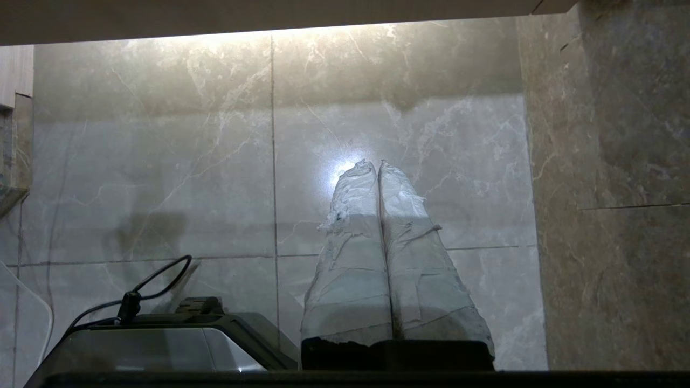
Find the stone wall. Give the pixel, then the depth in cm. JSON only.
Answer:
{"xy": [608, 161], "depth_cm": 54.1}

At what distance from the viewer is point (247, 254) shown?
783 millimetres

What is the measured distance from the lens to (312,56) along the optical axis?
82.1 centimetres

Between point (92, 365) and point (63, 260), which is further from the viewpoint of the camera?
point (63, 260)

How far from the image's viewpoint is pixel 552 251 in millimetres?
706

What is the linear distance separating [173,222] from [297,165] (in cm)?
31.3

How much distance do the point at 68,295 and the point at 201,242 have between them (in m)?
0.329

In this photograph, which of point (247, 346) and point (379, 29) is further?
point (379, 29)

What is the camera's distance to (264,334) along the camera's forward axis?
0.765 metres

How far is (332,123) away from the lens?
804mm

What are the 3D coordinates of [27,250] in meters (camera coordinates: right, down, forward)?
(-0.736, 0.129, 0.799)

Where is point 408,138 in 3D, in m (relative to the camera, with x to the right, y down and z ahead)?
(0.144, -0.129, 0.795)

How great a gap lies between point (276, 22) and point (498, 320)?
74.1 centimetres

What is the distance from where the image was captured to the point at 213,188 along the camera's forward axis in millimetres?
799

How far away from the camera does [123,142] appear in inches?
32.15

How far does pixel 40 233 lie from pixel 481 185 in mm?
1017

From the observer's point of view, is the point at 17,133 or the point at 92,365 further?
the point at 17,133

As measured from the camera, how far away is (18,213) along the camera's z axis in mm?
808
